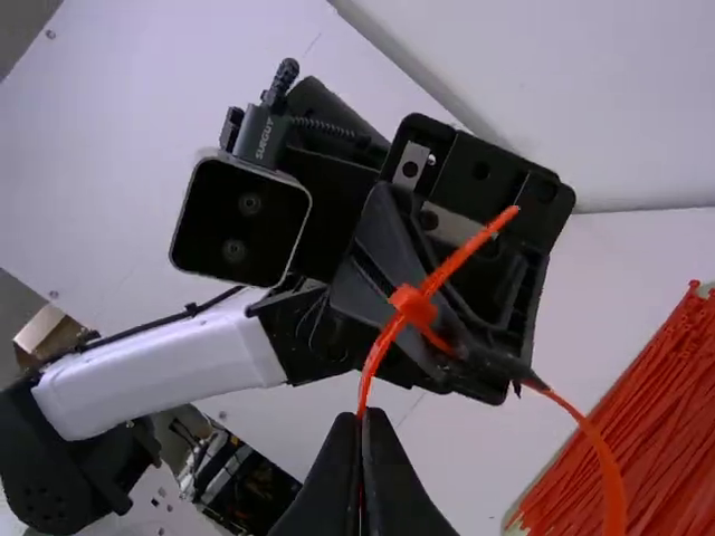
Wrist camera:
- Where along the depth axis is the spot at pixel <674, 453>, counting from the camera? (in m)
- Its depth is about 0.389 m.
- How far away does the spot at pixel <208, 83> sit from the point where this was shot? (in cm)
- Looks like 80.2 cm.
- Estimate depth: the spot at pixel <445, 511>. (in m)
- About 0.599 m from the camera.
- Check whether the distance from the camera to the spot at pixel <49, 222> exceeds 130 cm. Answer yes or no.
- no
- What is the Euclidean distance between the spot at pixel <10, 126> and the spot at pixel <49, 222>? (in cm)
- It comes to 18.0 cm.
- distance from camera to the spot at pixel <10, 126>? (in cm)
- Estimated at 78.0 cm.
